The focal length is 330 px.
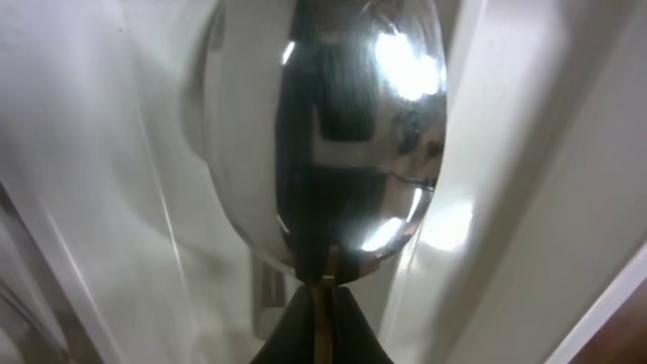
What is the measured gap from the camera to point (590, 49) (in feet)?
0.424

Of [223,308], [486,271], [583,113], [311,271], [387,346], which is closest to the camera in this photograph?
[311,271]

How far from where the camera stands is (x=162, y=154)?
12.4 cm

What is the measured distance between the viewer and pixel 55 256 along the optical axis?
137 millimetres

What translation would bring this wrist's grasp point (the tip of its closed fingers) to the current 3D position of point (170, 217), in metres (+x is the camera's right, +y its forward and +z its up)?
(-0.064, 0.045, 0.019)

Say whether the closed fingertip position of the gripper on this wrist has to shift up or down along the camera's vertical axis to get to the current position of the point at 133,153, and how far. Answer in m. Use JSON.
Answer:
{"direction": "up", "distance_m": 0.045}

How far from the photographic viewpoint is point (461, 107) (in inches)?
5.33

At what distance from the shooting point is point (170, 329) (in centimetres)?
17.6

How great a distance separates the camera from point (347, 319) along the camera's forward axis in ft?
0.231

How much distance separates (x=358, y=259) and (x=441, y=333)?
187mm

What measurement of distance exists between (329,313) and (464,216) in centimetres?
11.4

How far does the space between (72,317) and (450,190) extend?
7.67 inches

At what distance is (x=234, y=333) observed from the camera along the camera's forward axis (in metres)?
0.191

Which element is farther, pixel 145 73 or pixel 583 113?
pixel 583 113

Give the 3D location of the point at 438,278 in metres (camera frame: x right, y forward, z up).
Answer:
(0.071, 0.197, -0.059)

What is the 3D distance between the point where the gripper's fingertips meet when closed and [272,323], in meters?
0.110

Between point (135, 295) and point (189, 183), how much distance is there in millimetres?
70

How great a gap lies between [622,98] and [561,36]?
0.036m

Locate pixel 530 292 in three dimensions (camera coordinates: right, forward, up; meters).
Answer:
(0.118, 0.183, -0.063)

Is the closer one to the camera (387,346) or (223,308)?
(223,308)

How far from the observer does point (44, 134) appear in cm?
11.0

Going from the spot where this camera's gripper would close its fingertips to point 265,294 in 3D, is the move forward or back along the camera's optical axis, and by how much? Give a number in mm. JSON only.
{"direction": "forward", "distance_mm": 82}

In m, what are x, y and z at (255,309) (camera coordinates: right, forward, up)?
(-0.037, 0.183, -0.072)

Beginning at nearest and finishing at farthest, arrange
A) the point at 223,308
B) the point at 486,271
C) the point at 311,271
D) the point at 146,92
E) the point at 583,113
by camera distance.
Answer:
the point at 311,271 → the point at 146,92 → the point at 583,113 → the point at 223,308 → the point at 486,271

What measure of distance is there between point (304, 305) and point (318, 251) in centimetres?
1.4

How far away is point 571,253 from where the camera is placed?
0.520ft

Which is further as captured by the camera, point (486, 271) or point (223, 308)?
point (486, 271)
